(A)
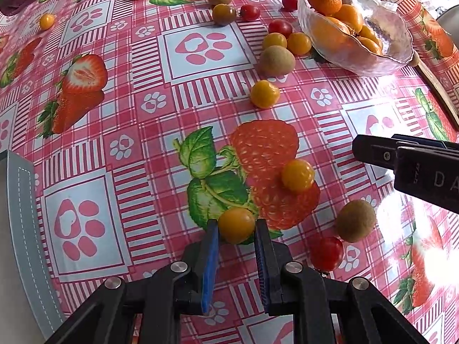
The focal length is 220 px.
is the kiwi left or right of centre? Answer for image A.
Right

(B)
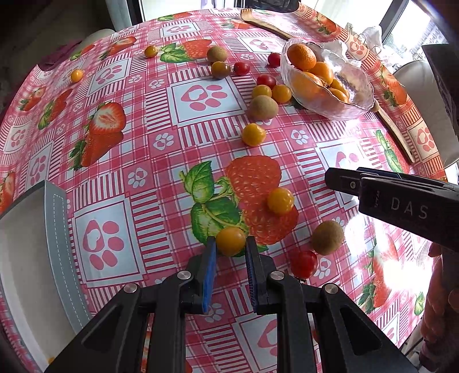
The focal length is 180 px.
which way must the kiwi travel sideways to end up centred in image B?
Left

